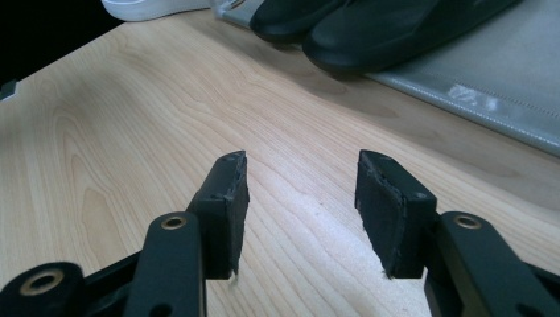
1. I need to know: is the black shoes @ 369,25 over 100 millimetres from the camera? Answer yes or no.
yes
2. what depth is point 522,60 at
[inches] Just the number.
9
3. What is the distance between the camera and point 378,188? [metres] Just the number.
0.08
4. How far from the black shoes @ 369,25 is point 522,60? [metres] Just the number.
0.12
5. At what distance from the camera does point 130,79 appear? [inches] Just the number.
14
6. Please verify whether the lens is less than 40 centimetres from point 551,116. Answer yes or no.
yes
